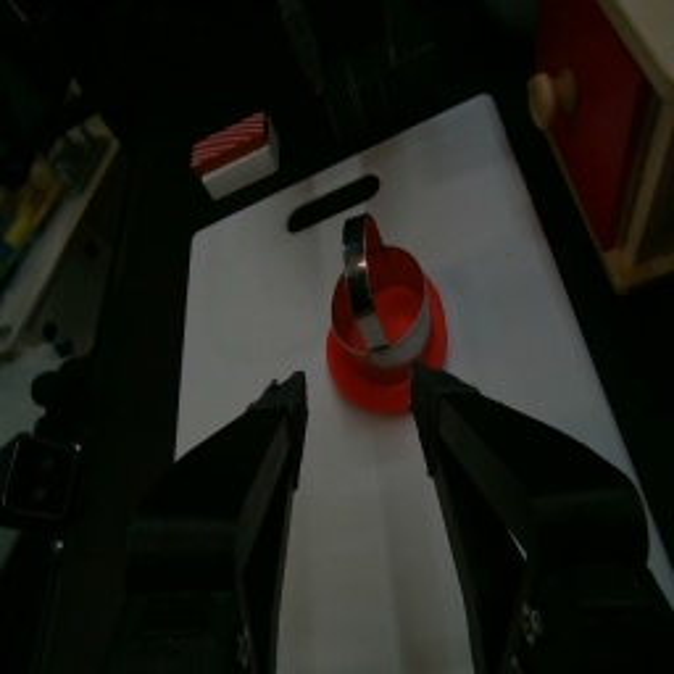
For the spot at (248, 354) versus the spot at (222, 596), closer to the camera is the spot at (222, 596).
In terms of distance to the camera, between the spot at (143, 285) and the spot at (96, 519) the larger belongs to the spot at (143, 285).
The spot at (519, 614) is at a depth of 0.078 metres.
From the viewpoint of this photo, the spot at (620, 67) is 0.183 metres away.
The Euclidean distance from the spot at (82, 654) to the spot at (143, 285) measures 0.239 metres.
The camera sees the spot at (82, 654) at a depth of 0.277 metres.
